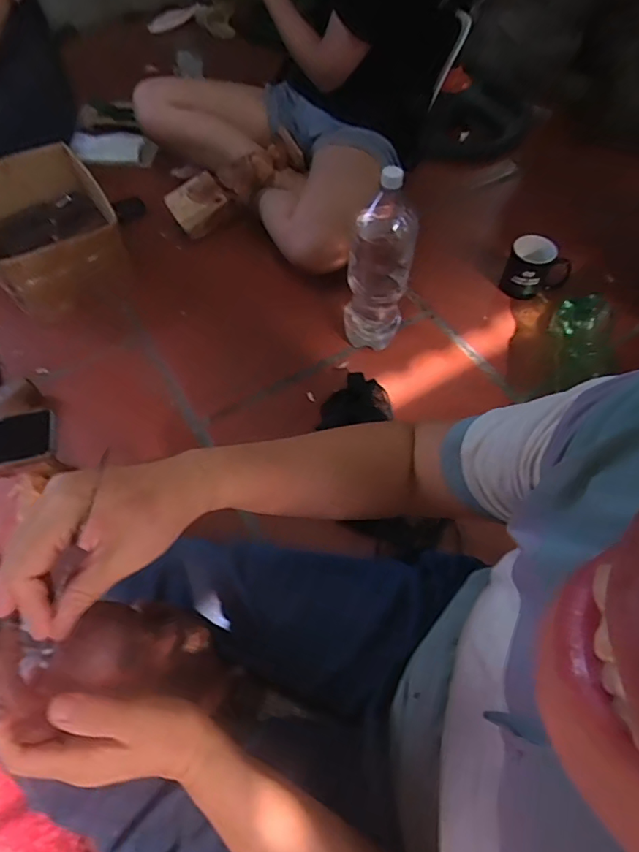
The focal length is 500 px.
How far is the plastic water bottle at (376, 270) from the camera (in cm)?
85.4
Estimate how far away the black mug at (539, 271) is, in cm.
101.4
